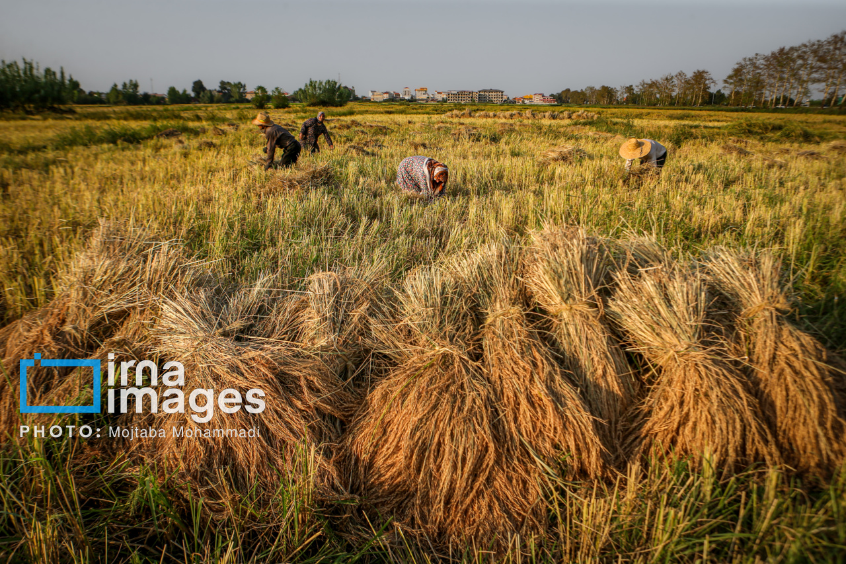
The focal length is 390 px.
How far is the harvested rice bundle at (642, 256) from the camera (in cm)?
234.6
